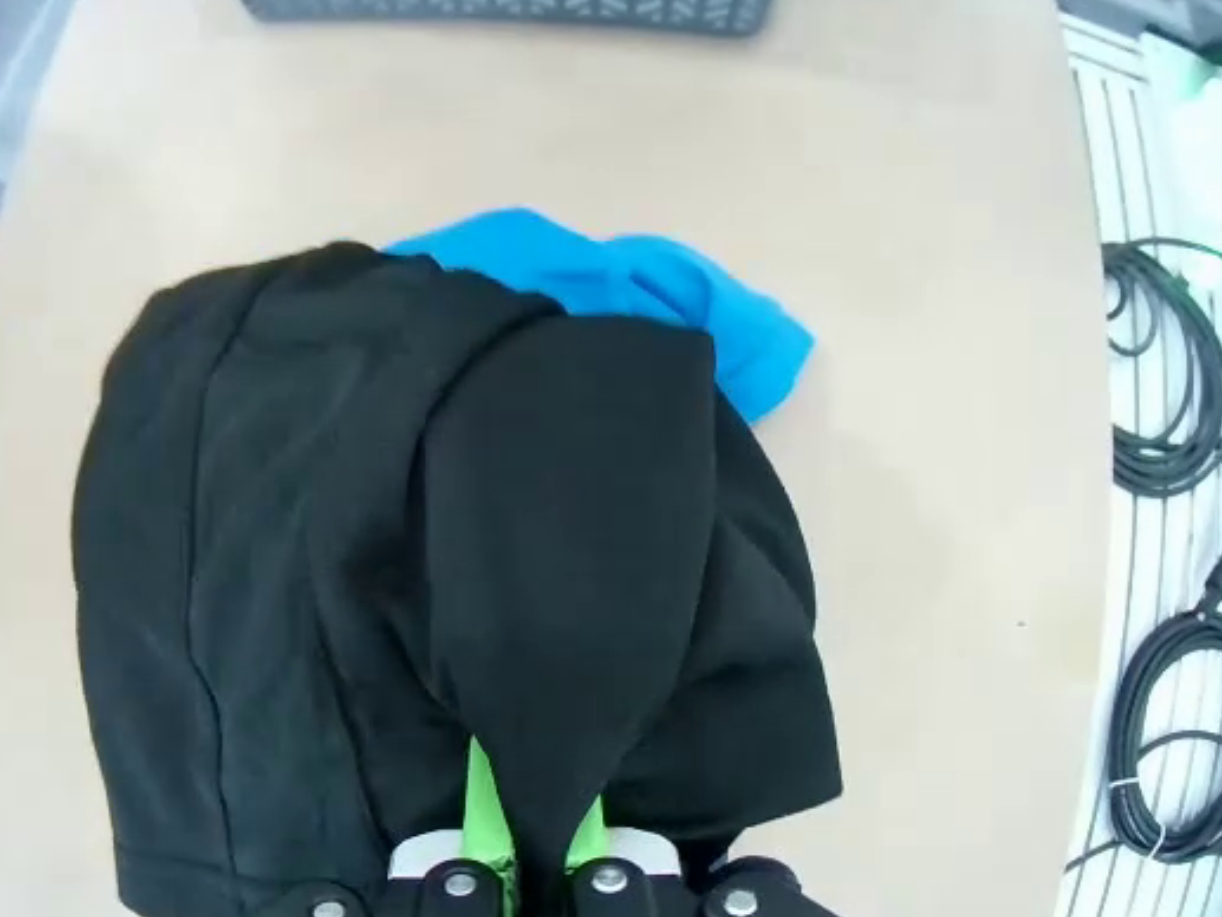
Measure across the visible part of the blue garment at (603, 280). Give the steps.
True size: about 14.8 cm
Edge pixels: (471, 218), (798, 373)
Size in pixels = sqrt((798 - 471)^2 + (373 - 218)^2) = 362 px
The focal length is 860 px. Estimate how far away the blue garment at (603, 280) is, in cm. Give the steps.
Distance = focal length * true size / size in pixels = 860 * 14.8 / 362 = 35.2 cm
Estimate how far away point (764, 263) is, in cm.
36.7
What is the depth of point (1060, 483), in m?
0.35
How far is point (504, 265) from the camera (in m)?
0.32
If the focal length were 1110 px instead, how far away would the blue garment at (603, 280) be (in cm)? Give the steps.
Distance = focal length * true size / size in pixels = 1110 * 14.8 / 362 = 45.4 cm
